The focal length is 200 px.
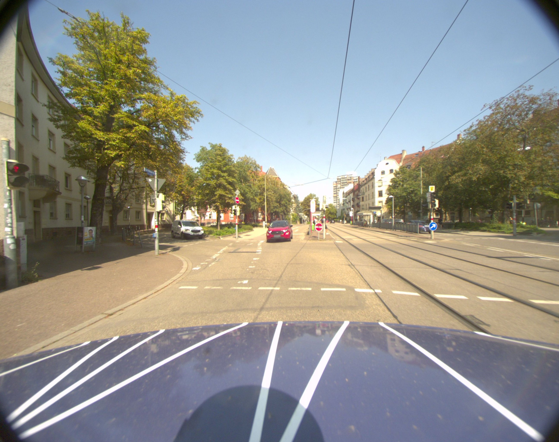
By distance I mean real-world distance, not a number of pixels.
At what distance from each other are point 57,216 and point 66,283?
1959 cm

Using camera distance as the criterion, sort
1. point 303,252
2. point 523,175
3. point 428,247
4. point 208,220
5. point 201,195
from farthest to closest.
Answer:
point 208,220, point 201,195, point 523,175, point 428,247, point 303,252

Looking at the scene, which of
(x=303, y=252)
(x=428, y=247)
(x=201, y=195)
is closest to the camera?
(x=303, y=252)

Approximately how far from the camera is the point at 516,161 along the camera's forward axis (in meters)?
17.2

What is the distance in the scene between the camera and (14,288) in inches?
175

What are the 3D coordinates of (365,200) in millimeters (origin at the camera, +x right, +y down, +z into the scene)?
(33264, -9016, 76909)

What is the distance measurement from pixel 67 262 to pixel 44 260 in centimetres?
134

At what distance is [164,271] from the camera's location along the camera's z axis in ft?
23.3

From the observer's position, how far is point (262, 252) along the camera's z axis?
10.5 meters

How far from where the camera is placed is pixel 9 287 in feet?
14.0

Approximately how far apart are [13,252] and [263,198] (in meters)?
38.6

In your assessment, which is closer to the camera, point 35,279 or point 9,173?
point 9,173

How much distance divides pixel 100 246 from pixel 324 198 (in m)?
15.5

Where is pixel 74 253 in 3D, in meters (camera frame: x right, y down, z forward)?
(-9.85, 1.42, 9.36)

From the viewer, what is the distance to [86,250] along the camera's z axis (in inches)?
424

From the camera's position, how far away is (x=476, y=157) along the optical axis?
19967 mm

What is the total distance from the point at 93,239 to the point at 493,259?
1790 centimetres

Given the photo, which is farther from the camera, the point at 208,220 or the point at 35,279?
the point at 208,220

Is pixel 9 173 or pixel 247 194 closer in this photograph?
pixel 9 173

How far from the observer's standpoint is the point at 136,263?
8.24 m

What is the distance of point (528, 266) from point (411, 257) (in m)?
3.27

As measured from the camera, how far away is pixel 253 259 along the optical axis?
8.71 m

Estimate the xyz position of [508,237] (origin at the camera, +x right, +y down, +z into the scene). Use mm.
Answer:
(19313, 1166, 16616)
